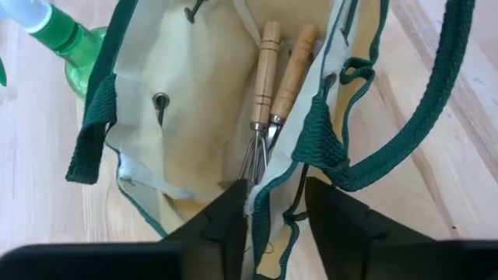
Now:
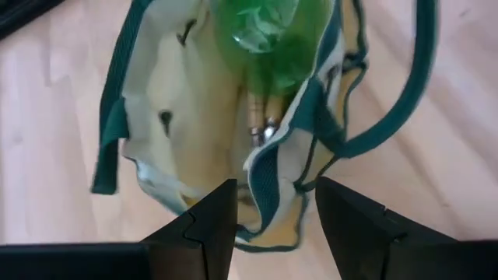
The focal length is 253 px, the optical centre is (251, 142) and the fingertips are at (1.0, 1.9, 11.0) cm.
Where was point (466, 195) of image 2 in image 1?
[476, 218]
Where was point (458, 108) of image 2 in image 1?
[480, 120]
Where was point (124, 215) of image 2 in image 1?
[110, 198]
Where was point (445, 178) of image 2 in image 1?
[456, 197]
